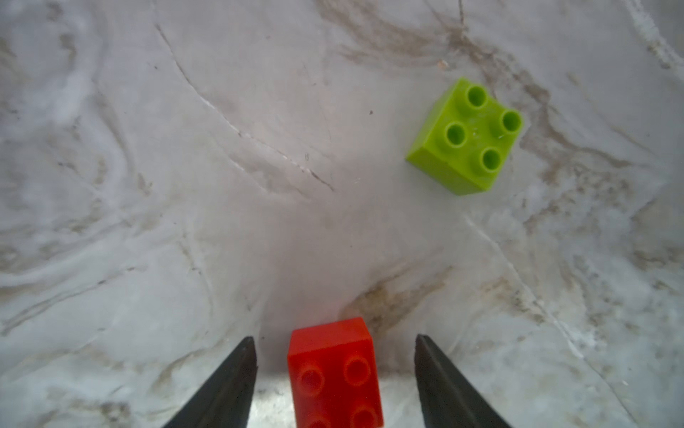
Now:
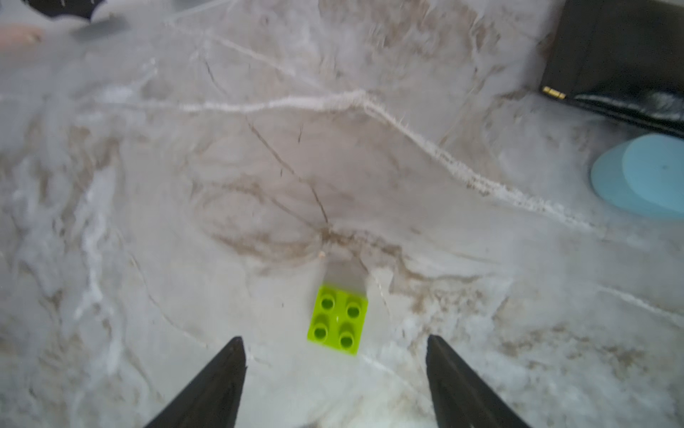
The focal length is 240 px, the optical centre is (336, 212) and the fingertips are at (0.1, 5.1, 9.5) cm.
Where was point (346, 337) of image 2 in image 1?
[493, 152]
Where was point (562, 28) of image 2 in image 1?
out of view
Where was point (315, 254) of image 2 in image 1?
[434, 60]
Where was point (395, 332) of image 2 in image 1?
[514, 199]
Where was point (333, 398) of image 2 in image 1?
[412, 259]
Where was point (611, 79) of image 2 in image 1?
out of view
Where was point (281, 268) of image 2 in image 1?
[382, 60]
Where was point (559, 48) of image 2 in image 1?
out of view
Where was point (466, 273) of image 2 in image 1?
[618, 155]
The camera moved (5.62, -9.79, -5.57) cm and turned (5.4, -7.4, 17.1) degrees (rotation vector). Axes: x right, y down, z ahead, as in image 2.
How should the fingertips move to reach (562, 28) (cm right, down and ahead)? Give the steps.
Same point in image 1: out of view, so can't triangulate
Depth ≈ 16.5 cm
Right of the camera ≈ 15.5 cm
Down from the camera ≈ -11.8 cm
Offset = (right, down, depth) - fingertips = (15.5, -11.8, 16.5) - (0.1, 5.1, 9.5) = (15.4, -16.9, 7.0) cm
Between the fingers? no
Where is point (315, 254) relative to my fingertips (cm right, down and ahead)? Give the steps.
Same point in image 1: (434, 60)
Lens distortion: small
With the camera's turn undone = (434, 60) rotated by (-5.4, 7.4, -17.1) degrees = (418, 58)
Shift in y = 58 - 254 = -196 px
Pixels from centre = 58 - 212 = -154 px
Depth = (focal length × move down - pixels from centre × move ahead) / shift = (240 × (-9.79) - (-154) × (-5.57)) / (-196) = (-2349.6 - 857.78) / (-196) = -3207.38 / (-196) = 16.4 cm
Right of the camera ≈ -1.5 cm
Down from the camera ≈ 2.7 cm
Offset = (right, down, depth) - fingertips = (-1.5, 2.7, 16.4) - (0.1, 5.1, 9.5) = (-1.6, -2.4, 6.9) cm
Between the fingers? no
